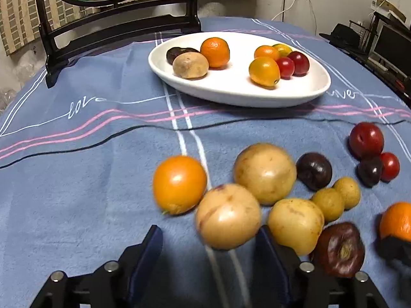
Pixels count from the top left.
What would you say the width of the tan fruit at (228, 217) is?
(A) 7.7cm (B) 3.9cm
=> (B)
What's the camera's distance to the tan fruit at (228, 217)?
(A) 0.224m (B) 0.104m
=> (B)
